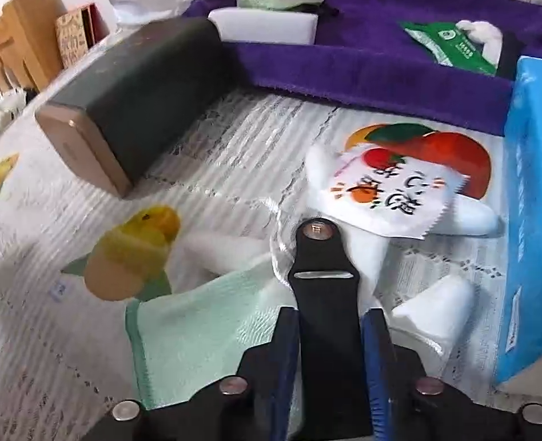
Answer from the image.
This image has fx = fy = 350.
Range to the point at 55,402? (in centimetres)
13.7 centimetres
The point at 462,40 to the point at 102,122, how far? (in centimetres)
27.7 centimetres
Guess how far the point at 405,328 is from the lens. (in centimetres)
11.7 centimetres
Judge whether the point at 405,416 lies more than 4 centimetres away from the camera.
yes
